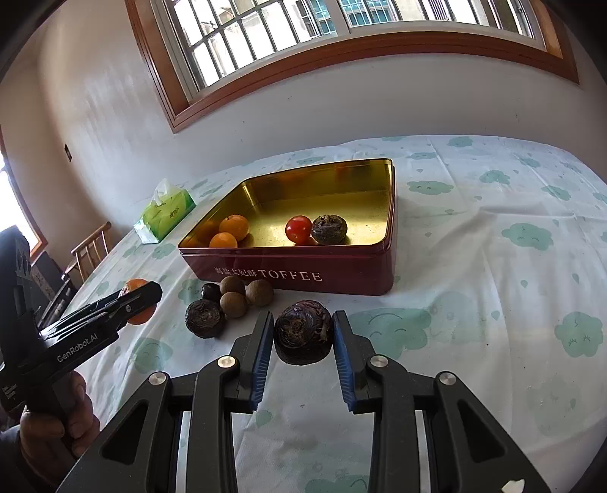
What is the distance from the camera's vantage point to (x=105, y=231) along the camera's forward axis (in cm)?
86.9

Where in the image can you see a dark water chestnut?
(303, 331)

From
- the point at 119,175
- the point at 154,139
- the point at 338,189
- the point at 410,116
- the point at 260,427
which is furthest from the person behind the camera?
the point at 119,175

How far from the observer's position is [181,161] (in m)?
0.911

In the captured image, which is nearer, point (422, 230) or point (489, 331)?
point (489, 331)

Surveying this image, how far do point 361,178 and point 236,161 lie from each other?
673mm

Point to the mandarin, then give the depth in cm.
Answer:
(142, 317), 15.3 cm

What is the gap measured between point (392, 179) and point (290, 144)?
58.2 centimetres

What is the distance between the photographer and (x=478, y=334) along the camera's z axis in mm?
122

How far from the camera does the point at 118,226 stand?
1.704m

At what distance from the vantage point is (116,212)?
1531 mm

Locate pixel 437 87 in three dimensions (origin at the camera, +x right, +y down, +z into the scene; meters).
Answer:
(0.355, -0.446, 0.411)

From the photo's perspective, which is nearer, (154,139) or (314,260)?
(314,260)

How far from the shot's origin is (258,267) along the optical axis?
0.688 feet

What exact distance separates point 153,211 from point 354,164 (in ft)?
1.362

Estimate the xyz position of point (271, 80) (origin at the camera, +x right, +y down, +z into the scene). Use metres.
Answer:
(-0.096, -0.539, 0.554)

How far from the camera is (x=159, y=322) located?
0.760 feet

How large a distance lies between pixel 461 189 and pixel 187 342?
374 millimetres

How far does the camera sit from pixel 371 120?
0.556 m
